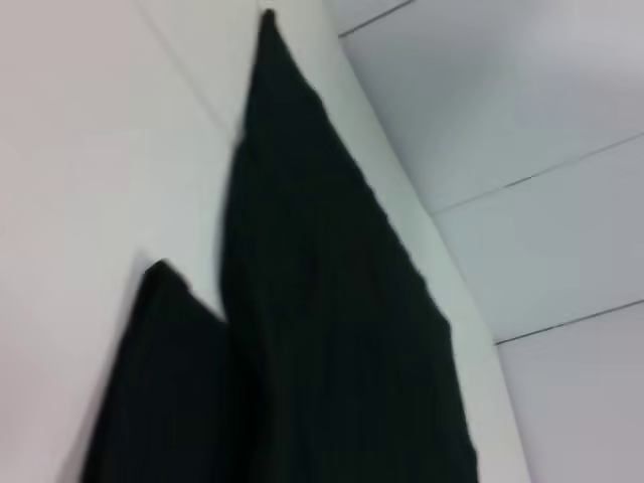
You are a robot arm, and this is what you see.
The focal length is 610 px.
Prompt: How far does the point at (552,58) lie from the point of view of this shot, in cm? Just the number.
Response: 95.8

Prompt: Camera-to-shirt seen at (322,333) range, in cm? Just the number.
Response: 44.2

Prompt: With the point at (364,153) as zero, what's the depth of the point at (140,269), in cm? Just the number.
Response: -54.2

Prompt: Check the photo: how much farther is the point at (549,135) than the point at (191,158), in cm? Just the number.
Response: 66.7

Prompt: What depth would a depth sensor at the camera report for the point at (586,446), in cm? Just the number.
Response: 109.6

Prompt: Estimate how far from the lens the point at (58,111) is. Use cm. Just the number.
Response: 26.9

